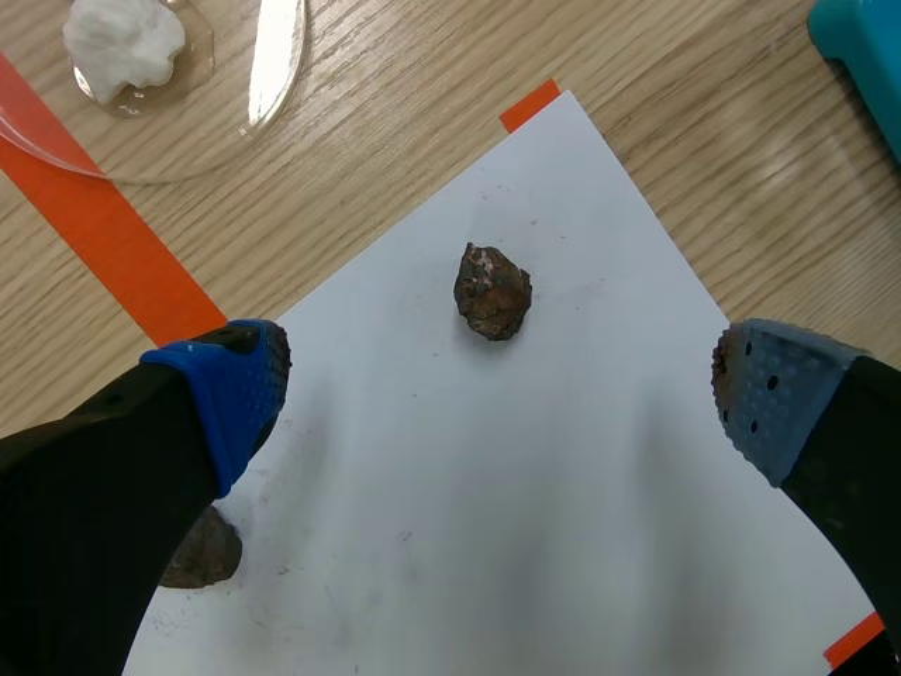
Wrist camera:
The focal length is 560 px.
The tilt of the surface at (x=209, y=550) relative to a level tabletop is 55°.
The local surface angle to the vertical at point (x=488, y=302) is 80°.
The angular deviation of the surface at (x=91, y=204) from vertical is 90°.
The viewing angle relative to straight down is 8°.
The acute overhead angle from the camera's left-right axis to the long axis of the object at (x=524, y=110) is 37°.
